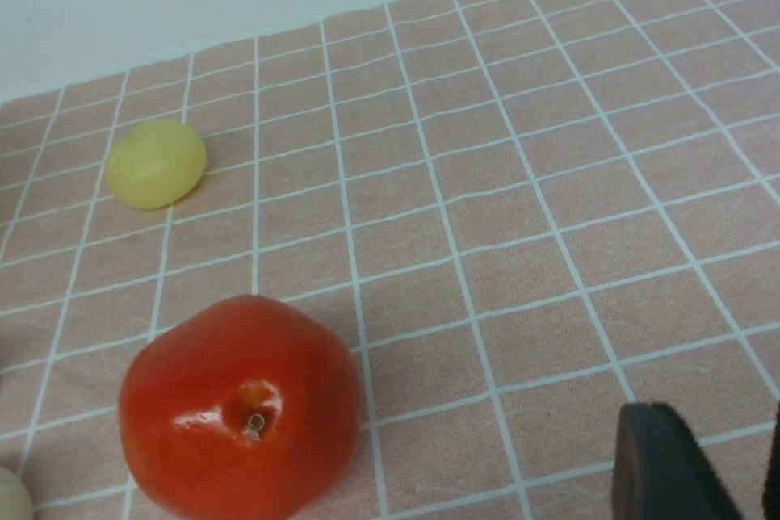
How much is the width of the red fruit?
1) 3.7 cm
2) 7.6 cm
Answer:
2
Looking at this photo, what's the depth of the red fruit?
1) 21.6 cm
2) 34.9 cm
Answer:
1
